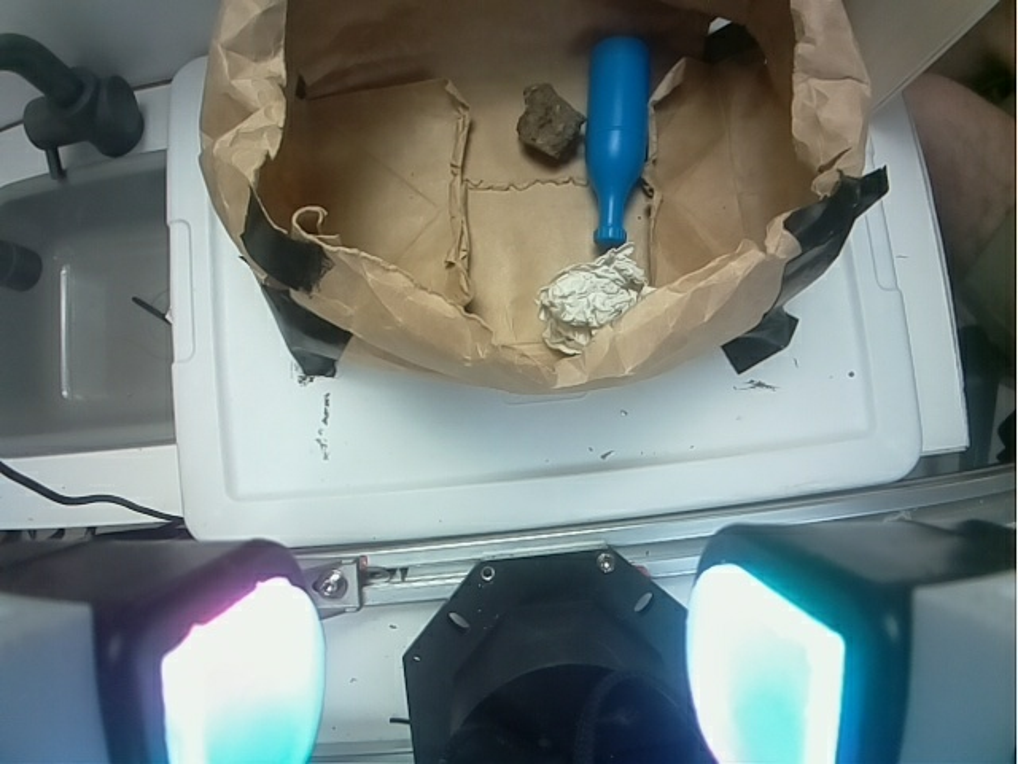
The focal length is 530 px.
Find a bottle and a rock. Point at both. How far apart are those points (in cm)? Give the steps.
Bottle: at (616, 128), depth: about 26.4 cm
Rock: at (549, 121), depth: about 27.3 cm
Difference in the image plane: about 3.4 cm
Depth difference = 27.3 - 26.4 = 0.9 cm
Straight-line distance = sqrt(difference in the image plane^2 + depth difference^2) = sqrt(3.4^2 + 0.9^2) = 3.5 cm
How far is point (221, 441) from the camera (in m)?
0.28
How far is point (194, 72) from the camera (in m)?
0.30
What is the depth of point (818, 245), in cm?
16.7
